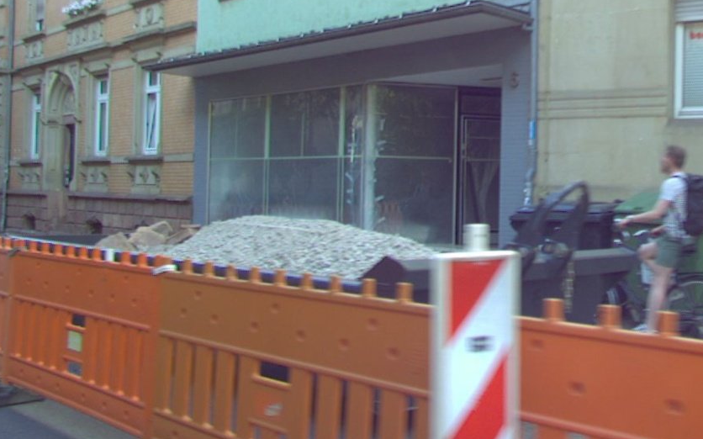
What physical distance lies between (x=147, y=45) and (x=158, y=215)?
3.62m

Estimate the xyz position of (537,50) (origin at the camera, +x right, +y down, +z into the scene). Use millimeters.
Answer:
(2389, -2100, 10462)

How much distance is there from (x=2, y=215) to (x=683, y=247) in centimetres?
2363

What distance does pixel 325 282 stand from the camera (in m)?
6.22

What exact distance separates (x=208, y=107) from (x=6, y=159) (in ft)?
39.4

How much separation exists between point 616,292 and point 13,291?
430 centimetres

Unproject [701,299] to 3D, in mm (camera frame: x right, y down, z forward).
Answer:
(3126, 709, 7156)

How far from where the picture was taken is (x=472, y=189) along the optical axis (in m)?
13.7

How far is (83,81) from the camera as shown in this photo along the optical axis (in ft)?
73.8

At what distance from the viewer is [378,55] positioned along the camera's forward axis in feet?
42.6

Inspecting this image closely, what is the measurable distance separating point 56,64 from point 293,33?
11.4m

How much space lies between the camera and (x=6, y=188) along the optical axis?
27036 millimetres

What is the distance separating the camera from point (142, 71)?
65.4 ft

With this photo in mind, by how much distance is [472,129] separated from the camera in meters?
13.6

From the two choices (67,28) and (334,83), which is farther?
(67,28)

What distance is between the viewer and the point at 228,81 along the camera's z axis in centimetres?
1672

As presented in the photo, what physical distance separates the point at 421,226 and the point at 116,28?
1098 cm

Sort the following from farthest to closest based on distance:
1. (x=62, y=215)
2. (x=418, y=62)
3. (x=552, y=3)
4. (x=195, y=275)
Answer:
(x=62, y=215)
(x=418, y=62)
(x=552, y=3)
(x=195, y=275)

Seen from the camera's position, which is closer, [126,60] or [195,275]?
[195,275]

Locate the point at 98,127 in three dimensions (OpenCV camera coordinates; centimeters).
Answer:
(-623, -229, 2245)

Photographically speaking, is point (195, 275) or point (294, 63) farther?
point (294, 63)

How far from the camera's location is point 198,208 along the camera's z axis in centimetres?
1770

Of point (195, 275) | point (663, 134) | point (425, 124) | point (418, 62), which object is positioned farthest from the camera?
point (425, 124)
